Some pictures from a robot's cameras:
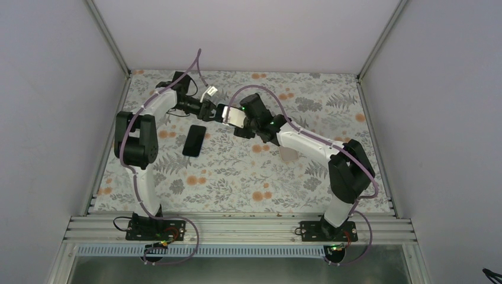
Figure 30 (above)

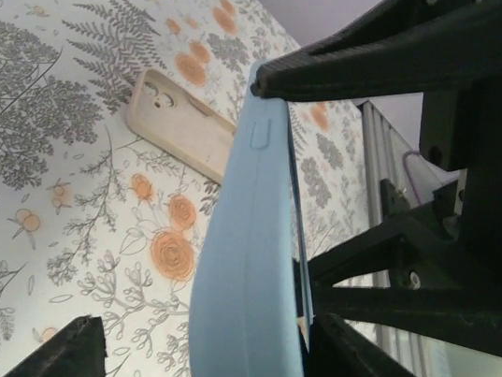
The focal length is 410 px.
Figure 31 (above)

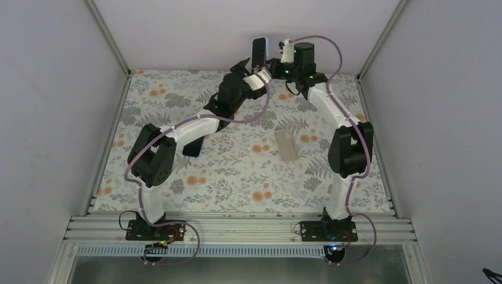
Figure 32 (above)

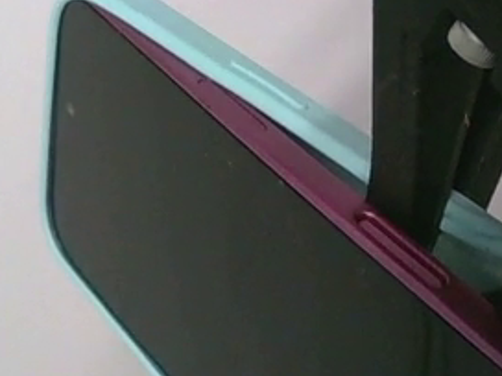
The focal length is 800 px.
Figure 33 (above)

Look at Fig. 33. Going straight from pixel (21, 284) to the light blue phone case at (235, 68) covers 23.3 cm.
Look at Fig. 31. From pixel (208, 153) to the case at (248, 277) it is 31.6 cm.
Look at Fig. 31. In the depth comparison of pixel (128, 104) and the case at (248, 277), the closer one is the case at (248, 277).
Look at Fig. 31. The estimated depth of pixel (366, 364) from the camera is 6.7 cm.
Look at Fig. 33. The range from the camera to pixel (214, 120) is 14.0 cm.
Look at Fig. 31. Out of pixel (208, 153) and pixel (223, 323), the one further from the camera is pixel (208, 153).
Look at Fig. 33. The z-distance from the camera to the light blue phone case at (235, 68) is 14.4 cm.
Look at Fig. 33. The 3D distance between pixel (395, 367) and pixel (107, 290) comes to 8.8 cm.
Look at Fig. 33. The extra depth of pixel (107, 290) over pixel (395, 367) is 6.9 cm.
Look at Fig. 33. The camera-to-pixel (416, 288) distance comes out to 11.2 cm.
